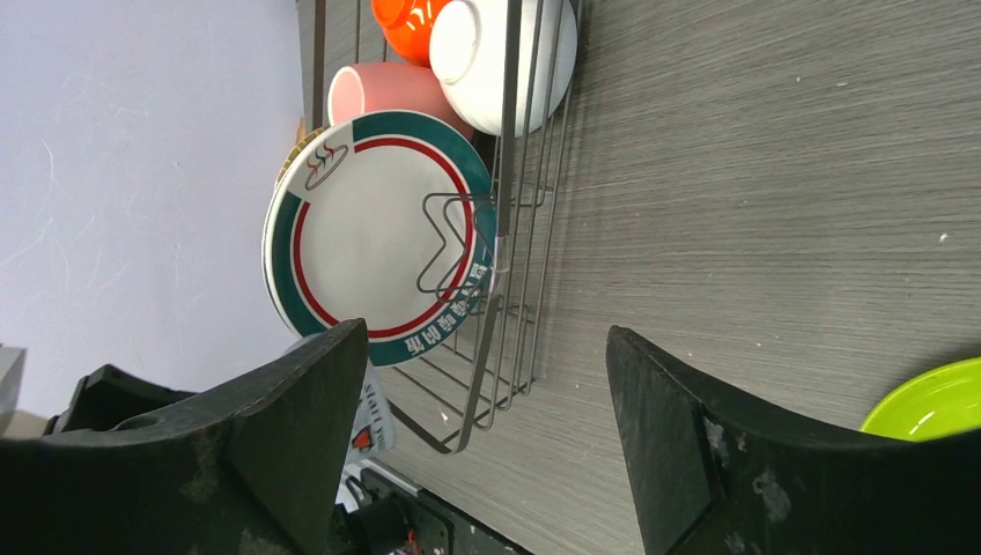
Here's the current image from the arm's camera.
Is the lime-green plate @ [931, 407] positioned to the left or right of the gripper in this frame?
right

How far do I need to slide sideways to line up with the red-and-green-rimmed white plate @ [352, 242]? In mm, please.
left by 103 millimetres

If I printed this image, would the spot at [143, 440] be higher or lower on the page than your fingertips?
lower

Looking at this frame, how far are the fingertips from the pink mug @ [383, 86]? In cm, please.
~29.3 centimetres

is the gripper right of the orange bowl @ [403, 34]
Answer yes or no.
yes

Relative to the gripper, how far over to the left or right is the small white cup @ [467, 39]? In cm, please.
left by 1.5 centimetres

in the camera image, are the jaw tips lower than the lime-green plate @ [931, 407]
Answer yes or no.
no

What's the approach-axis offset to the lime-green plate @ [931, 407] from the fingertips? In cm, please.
~2.1 centimetres

